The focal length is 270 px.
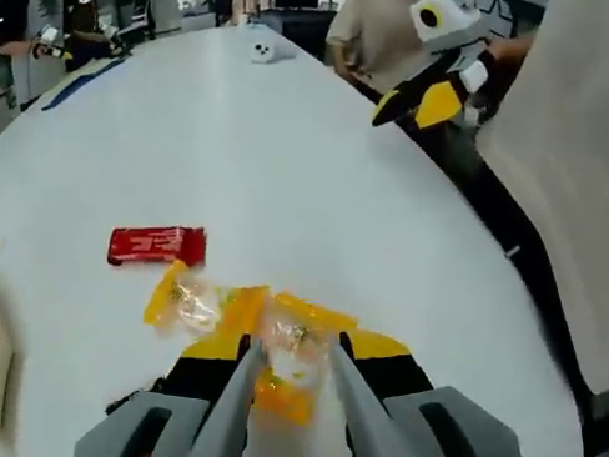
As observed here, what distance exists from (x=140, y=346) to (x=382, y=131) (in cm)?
48.8

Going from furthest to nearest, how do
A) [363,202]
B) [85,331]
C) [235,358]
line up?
[363,202] → [85,331] → [235,358]

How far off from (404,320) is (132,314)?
21.1cm

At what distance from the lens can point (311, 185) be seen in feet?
1.012

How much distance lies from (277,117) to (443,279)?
390 mm

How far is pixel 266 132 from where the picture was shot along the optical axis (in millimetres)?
408

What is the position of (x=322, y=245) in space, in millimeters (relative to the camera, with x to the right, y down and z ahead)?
(17, 15, 242)

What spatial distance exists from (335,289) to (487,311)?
15.0 cm

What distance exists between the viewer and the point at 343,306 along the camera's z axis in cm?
19.7

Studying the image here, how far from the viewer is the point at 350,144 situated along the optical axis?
15.90 inches

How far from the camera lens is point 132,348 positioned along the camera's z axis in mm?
146

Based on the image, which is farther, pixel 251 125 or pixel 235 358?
pixel 251 125

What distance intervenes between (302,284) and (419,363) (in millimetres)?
113

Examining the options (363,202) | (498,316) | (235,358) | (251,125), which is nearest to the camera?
(235,358)

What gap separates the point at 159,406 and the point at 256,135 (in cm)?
39.9

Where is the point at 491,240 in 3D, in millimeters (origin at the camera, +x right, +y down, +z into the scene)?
(230, 19, 267)

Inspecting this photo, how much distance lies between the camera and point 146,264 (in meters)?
0.201

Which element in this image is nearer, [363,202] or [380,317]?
[380,317]

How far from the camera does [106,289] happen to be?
0.574 ft

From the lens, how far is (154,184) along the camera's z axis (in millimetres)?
285

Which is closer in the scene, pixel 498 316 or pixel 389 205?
pixel 498 316

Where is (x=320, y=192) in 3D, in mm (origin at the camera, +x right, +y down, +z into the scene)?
(18, -40, 299)

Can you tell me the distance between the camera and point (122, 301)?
0.171m
